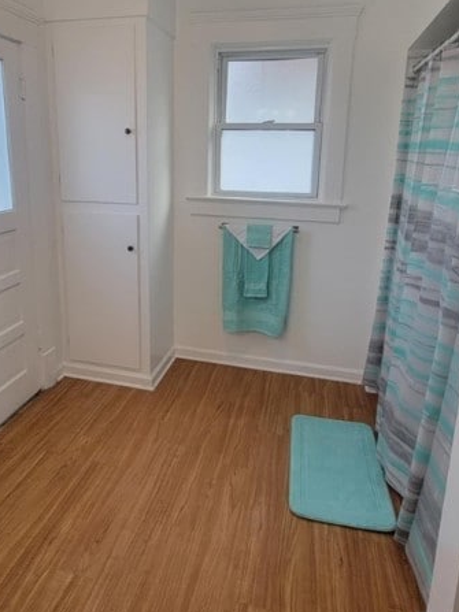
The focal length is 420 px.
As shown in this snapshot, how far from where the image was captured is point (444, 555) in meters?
1.37

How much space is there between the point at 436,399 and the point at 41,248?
210cm

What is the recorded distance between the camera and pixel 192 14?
7.71 ft

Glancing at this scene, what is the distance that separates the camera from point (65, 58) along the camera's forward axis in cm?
212

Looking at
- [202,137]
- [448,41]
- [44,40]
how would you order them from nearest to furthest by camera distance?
1. [448,41]
2. [44,40]
3. [202,137]

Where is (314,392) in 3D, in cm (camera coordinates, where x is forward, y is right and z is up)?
(281, 52, -51)

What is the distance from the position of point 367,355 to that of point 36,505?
1.97 m

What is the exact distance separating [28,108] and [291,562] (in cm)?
240

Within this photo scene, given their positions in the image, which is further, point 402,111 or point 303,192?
point 303,192

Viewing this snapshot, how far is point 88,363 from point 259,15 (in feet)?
7.89

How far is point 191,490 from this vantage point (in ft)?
6.57

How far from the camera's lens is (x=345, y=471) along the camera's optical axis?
215 cm

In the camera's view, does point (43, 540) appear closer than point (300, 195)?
Yes

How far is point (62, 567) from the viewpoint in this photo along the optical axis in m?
1.62

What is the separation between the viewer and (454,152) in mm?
1471

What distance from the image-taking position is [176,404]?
8.53 ft

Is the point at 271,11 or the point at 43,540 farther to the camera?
the point at 271,11

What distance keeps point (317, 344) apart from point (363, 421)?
56 cm

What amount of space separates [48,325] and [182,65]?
184cm

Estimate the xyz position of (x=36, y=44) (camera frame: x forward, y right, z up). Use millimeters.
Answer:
(2036, -1049, 1425)

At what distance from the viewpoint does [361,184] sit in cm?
253

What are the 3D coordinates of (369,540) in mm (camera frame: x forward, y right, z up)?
(1837, 536, -890)

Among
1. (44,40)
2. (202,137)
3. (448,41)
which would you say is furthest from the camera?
(202,137)
